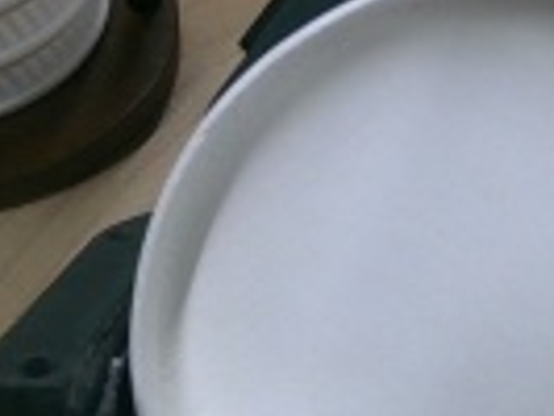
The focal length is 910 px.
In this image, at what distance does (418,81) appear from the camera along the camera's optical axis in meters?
0.07

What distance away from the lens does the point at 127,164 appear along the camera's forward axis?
0.742 ft

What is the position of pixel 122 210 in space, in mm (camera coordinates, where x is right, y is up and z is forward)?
(-35, -1, 219)

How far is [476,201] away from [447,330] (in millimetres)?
11

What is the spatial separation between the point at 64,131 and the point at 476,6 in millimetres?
163

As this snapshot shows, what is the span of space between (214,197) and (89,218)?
0.482 ft

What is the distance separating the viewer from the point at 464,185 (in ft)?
0.23

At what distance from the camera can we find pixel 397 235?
7.2cm

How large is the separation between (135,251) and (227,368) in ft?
0.06

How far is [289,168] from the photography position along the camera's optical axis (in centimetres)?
7.4

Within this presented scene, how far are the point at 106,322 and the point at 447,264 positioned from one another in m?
0.03

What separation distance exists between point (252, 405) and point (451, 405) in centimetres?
1.6

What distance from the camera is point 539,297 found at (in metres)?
0.07

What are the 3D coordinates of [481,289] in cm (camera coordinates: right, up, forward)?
(1.6, -0.6, 7.1)

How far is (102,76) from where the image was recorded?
0.23 metres

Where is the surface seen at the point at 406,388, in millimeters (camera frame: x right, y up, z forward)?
(11, -15, 72)

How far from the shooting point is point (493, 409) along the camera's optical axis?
0.07 metres

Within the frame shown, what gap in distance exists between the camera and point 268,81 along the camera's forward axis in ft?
0.23
